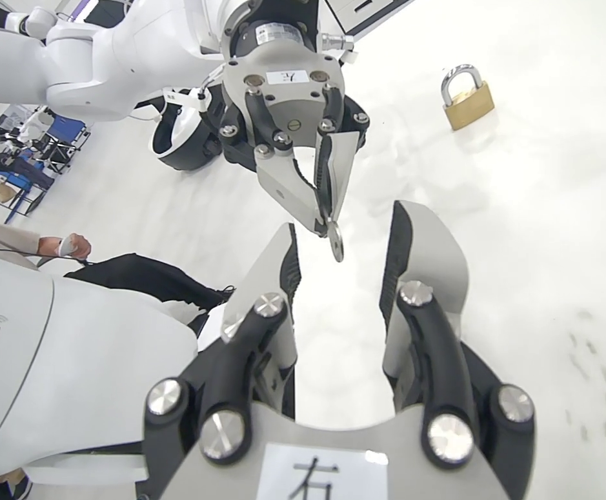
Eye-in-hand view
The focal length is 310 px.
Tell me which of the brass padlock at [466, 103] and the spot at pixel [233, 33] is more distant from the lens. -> In terms of distance to the camera, between the brass padlock at [466, 103] and the spot at pixel [233, 33] the larger belongs to the brass padlock at [466, 103].
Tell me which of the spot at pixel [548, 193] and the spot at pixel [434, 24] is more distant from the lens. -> In terms of distance to the camera, between the spot at pixel [548, 193] and the spot at pixel [434, 24] the larger belongs to the spot at pixel [434, 24].
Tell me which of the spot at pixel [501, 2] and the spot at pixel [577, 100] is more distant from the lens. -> In terms of distance to the camera, between the spot at pixel [501, 2] and the spot at pixel [577, 100] the larger belongs to the spot at pixel [501, 2].
